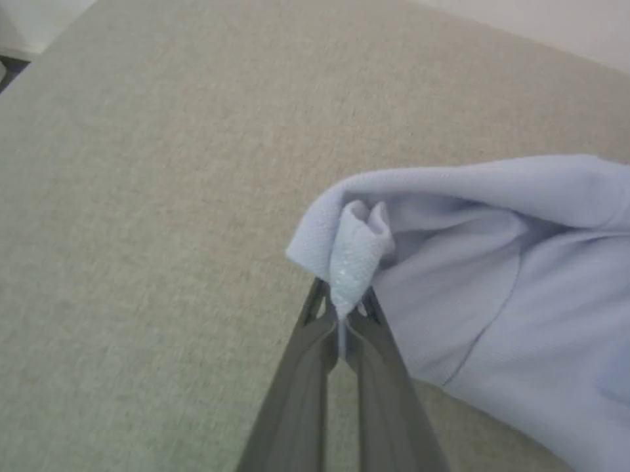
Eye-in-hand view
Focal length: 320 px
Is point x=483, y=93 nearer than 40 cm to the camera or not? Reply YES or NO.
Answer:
YES
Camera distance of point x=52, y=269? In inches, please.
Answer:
6
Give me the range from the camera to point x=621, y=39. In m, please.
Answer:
0.34
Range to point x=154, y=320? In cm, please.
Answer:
14
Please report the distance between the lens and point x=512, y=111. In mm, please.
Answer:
208
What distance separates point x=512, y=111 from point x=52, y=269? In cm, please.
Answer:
28
